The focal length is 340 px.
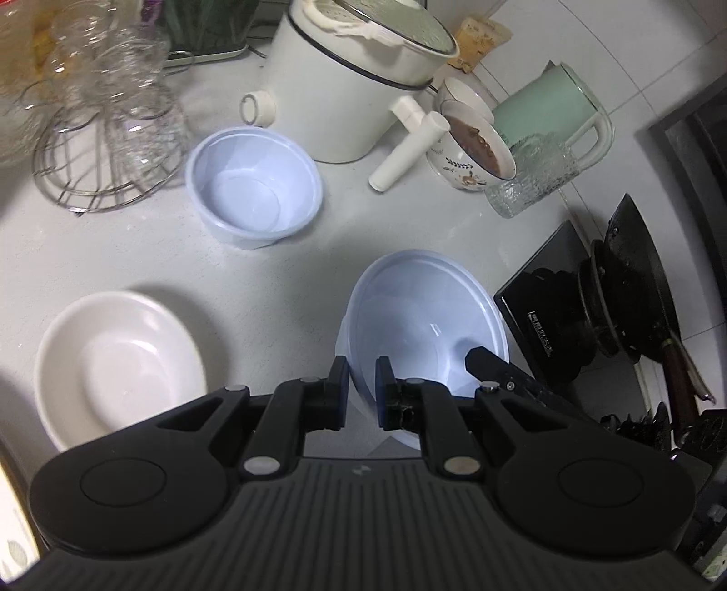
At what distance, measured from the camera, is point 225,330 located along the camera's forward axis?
0.814 ft

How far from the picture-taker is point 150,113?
18.1 centimetres

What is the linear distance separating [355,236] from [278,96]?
0.16m

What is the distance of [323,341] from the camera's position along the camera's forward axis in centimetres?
28.7

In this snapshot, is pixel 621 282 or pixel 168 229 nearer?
pixel 168 229

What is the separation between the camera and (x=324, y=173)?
358 millimetres

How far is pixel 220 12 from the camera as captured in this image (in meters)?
0.27

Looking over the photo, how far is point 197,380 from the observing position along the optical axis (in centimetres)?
19.2

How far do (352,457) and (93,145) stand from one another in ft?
1.22

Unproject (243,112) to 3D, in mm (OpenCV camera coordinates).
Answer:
(-123, -179, 305)

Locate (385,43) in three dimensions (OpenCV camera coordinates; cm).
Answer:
(1.7, -17.8, 20.5)

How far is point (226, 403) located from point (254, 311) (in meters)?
0.19

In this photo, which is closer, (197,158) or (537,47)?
(197,158)

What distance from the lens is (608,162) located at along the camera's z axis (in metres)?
0.62

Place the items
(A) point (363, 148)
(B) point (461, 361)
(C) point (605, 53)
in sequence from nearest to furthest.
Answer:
(B) point (461, 361) < (A) point (363, 148) < (C) point (605, 53)

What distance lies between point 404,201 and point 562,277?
1.164 ft

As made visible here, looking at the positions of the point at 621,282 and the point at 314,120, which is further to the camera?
the point at 621,282

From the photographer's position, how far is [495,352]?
20.3 cm

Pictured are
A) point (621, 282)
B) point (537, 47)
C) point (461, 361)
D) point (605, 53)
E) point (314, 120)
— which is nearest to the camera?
point (461, 361)

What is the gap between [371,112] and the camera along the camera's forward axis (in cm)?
29.5

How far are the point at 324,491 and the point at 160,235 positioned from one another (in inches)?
10.34

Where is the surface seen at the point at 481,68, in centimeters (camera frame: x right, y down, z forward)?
(32.6, -59.3, 75.2)

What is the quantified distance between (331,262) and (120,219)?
0.653 feet
